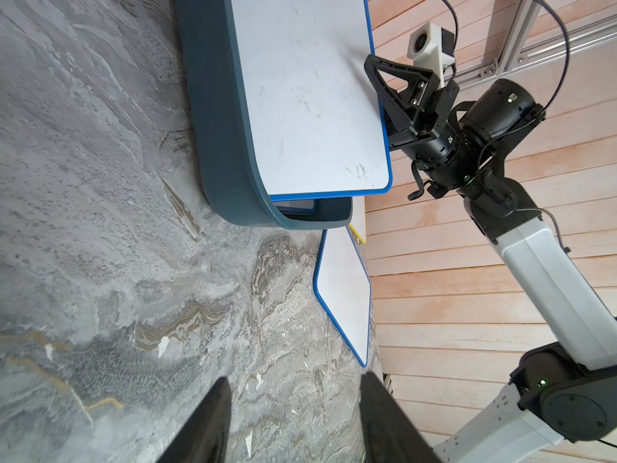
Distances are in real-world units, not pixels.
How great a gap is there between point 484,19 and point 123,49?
66.1 cm

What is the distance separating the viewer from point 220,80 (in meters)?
0.18

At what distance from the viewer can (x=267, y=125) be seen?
203mm

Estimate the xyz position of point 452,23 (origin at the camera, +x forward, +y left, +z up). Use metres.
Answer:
(0.534, -0.282, 0.384)

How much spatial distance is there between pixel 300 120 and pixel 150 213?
14.0 centimetres

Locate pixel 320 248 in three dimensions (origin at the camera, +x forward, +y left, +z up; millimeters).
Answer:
(435, -18, -27)

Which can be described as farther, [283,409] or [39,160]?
[283,409]

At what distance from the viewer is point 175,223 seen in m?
0.20

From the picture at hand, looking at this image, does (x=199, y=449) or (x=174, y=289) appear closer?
(x=199, y=449)

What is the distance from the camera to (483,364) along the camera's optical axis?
0.70 m

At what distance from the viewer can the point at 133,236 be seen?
0.17 m

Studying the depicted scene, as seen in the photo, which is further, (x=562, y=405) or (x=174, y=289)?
(x=562, y=405)

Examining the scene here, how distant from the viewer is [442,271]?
0.74 metres

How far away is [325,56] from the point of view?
10.36 inches

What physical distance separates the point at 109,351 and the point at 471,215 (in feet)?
1.27

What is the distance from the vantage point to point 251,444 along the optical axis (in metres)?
0.23

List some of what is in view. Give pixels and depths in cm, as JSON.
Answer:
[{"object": "blue-rimmed whiteboard", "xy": [313, 100], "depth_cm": 24.3}]

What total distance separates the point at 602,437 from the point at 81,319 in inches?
20.39
